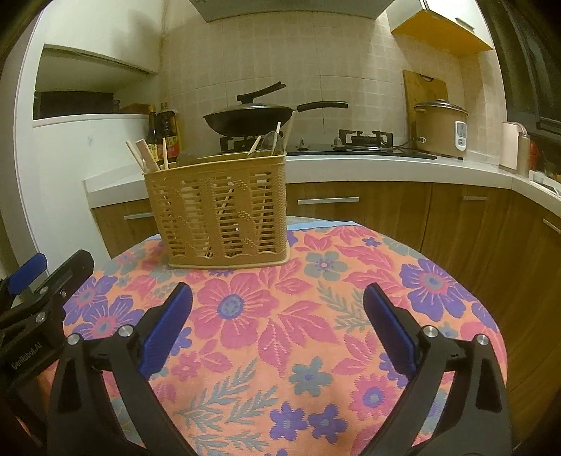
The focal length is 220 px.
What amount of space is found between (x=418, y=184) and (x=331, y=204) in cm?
24.4

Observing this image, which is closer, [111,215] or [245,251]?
[245,251]

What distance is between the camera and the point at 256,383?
14.1 centimetres

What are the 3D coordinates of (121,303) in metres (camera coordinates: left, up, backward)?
(0.211, -0.101, -0.218)

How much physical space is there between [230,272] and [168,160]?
76.9 cm

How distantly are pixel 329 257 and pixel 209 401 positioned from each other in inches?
9.38

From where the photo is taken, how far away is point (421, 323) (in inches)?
6.80

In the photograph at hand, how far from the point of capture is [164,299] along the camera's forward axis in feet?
0.762

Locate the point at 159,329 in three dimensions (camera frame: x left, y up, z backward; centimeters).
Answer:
(4.7, -4.0, -6.9)

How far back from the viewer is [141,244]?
1.183 ft

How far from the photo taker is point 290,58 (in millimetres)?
788

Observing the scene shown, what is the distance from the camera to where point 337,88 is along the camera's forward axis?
84.9 cm

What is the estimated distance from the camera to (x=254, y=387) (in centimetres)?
13.9

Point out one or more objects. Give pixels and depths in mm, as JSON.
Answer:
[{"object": "basket", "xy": [224, 214], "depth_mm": 257}]

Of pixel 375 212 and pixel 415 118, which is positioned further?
pixel 415 118

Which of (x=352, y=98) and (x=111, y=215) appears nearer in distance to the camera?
(x=111, y=215)

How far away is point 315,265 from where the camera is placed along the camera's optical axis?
11.25 inches

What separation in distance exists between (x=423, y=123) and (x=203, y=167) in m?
0.940
